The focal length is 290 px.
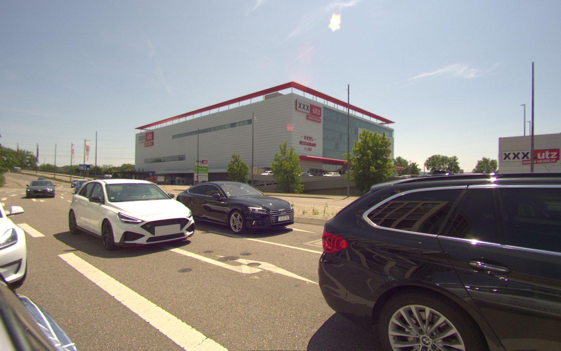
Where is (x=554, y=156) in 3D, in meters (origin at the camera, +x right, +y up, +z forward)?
(26.05, 1.68, 27.27)

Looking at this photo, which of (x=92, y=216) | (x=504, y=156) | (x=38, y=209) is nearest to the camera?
(x=92, y=216)

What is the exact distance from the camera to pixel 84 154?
2924 inches

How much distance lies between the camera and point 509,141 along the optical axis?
29.8 metres

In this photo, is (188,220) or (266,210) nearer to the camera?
(188,220)

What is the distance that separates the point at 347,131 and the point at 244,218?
25.1 metres

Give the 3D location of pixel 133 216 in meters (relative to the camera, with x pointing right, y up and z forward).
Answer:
(-2.90, -0.82, 5.93)

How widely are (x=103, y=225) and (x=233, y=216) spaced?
3008 millimetres

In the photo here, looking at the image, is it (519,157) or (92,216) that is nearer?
(92,216)

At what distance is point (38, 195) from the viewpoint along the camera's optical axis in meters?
23.2

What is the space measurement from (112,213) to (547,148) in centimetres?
3643

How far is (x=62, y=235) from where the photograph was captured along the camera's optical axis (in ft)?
25.2

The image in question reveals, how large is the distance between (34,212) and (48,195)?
12412mm

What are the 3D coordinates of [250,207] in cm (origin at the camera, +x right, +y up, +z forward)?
(-66, -85, 762)

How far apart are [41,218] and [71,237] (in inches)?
215

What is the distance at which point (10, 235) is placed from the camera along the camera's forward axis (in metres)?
3.90

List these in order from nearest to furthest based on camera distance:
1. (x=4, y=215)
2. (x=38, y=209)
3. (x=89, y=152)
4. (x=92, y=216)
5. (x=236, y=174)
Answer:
(x=4, y=215)
(x=92, y=216)
(x=38, y=209)
(x=236, y=174)
(x=89, y=152)

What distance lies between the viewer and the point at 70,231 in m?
7.80

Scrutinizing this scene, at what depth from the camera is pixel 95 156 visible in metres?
61.1

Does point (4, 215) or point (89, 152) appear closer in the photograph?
point (4, 215)

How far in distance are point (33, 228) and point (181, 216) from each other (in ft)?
19.5

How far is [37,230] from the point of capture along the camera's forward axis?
28.0 ft

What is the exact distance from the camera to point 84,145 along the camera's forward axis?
243 feet
